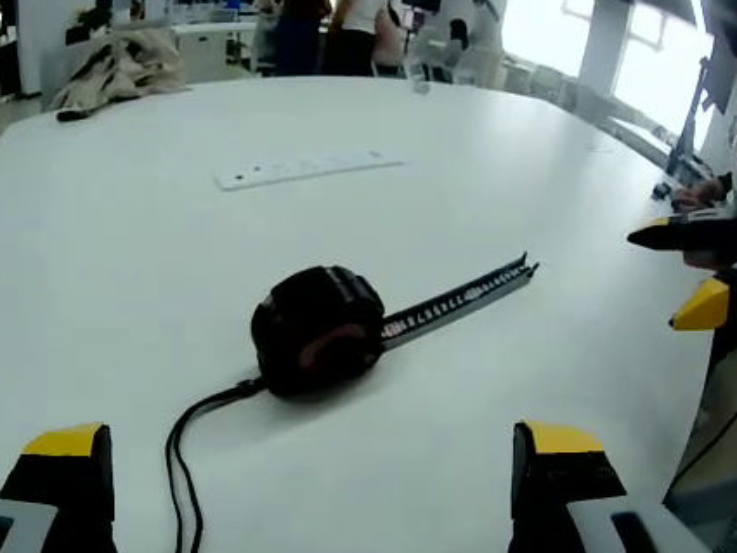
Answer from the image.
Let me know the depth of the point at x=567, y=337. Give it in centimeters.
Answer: About 34.5 centimeters from the camera.
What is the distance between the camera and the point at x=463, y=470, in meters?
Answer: Somewhere near 0.228 meters.
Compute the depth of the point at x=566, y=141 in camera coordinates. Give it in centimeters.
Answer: It's 102.8 centimeters away.
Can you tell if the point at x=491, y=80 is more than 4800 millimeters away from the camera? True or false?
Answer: false
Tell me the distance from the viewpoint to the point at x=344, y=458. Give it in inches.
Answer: 8.8 inches, roughly.
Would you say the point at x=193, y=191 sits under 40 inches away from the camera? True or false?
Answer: true
